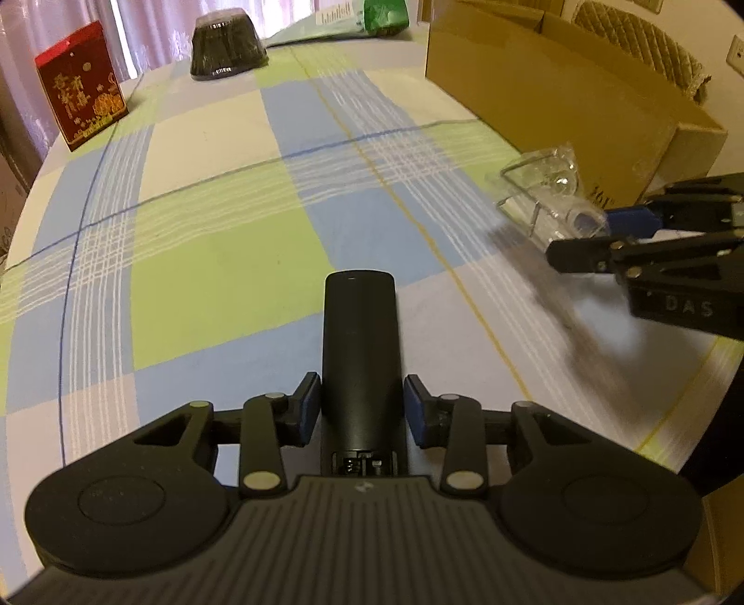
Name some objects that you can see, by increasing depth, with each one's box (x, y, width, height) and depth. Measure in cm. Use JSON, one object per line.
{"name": "brown cardboard box", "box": [426, 0, 301, 208], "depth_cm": 23.8}
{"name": "green plastic bag", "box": [263, 0, 146, 47], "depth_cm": 47.3}

